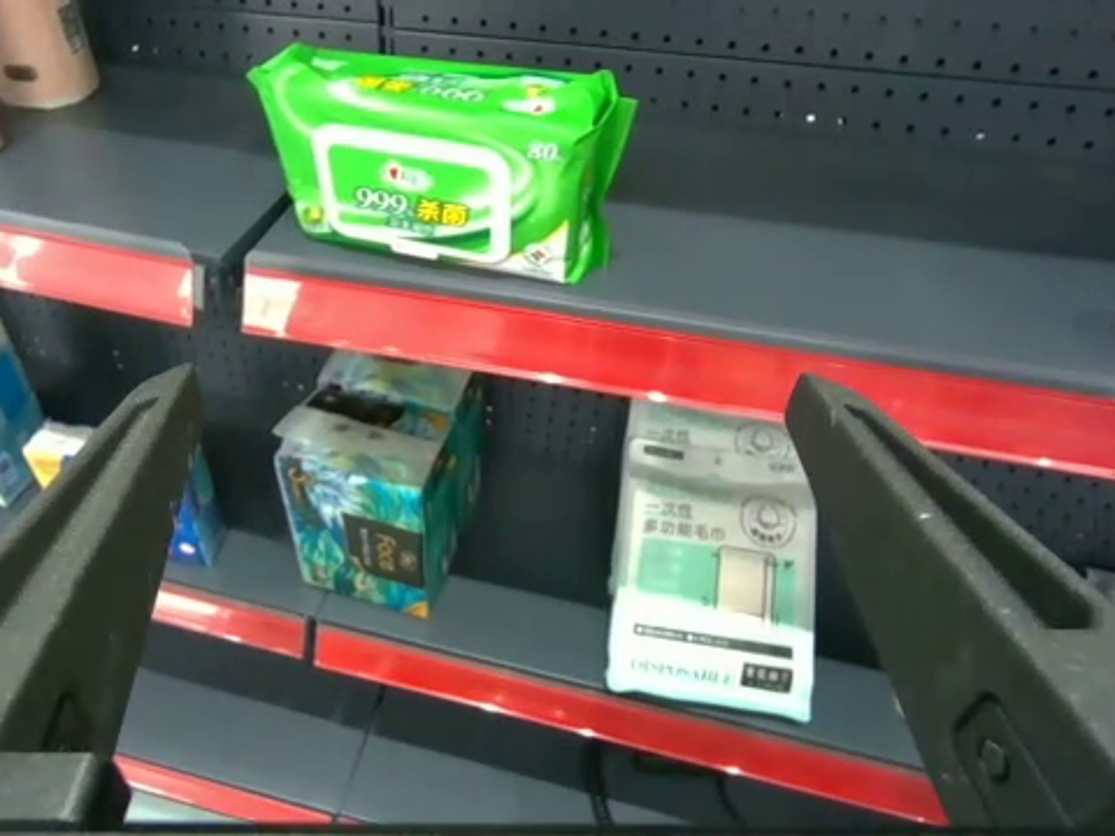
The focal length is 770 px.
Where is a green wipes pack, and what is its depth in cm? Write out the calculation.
Position in the image: (442, 170)
Opposite edges: (278, 150), (613, 179)
Size in pixels = √((613 − 278)² + (179 − 150)²) = 336 px
Actual size ≈ 18.6 cm
Depth = focal length × actual size / size in pixels = 770 × 18.6 / 336 = 42.6 cm
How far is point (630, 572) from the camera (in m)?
0.673
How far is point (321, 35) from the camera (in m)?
0.633
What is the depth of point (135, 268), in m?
0.452
